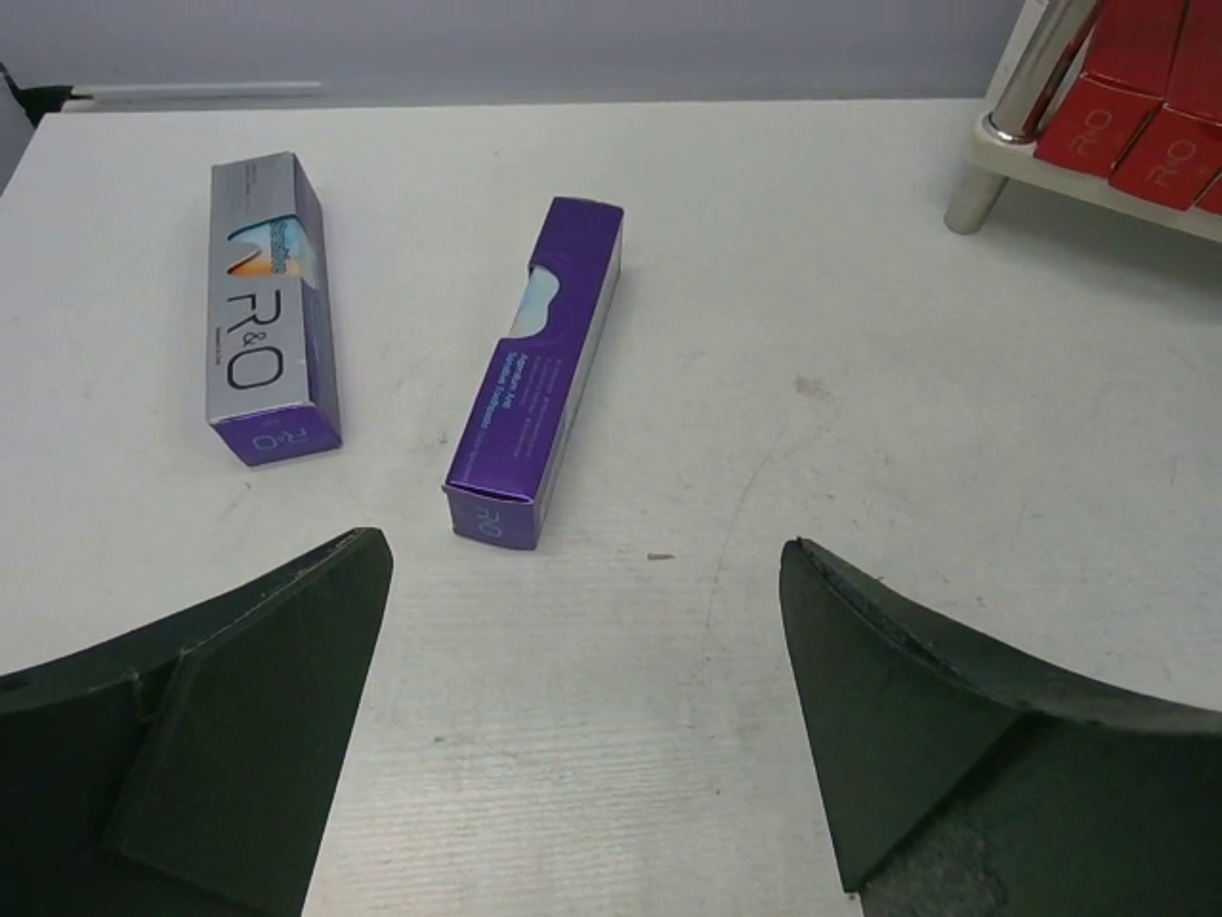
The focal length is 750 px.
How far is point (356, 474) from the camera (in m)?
0.367
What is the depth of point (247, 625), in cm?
9.5
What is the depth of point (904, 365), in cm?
41.0
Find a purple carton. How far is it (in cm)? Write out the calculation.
Pixel: (516, 438)
Edges: (493, 357), (582, 384)
Apparent size = √((582 - 493)² + (384 - 357)²) = 93 px
True size ≈ 4.3 cm
Distance = focal length × true size / apparent size = 750 × 4.3 / 93 = 34.7 cm
